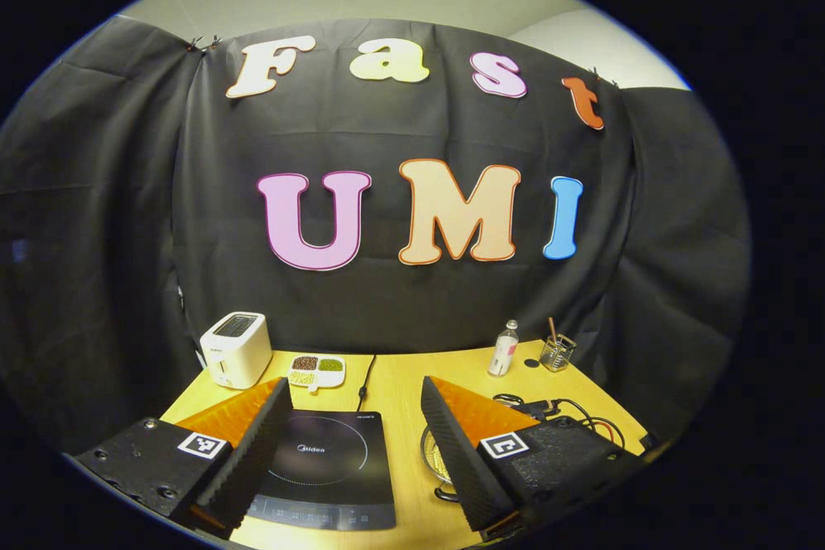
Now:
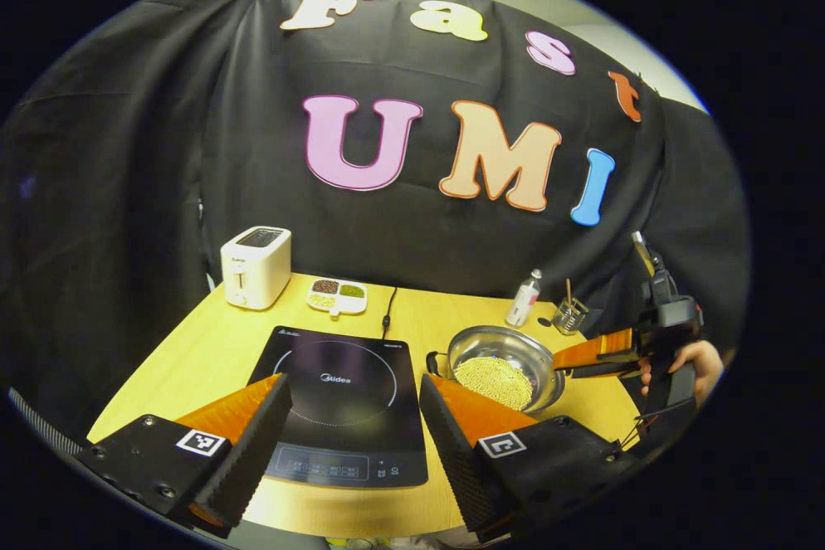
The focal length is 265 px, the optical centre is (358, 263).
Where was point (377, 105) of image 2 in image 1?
[326, 180]
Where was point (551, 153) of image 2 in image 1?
[511, 195]
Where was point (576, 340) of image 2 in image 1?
[567, 374]
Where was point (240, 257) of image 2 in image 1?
[217, 347]
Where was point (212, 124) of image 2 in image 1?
[178, 211]
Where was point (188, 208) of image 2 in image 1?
[169, 296]
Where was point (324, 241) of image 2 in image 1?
[299, 319]
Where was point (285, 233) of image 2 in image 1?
[260, 318]
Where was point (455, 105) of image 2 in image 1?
[402, 167]
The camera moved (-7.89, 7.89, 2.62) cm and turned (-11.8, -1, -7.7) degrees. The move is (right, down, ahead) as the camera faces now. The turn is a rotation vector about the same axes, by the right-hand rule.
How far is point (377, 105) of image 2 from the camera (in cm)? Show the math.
Same point in image 1: (326, 180)
Lens distortion: too large to triangulate
Depth by eye ≈ 57.6 cm
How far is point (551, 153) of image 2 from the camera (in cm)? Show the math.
Same point in image 1: (511, 195)
Lens distortion: too large to triangulate
Depth by eye ≈ 55.5 cm
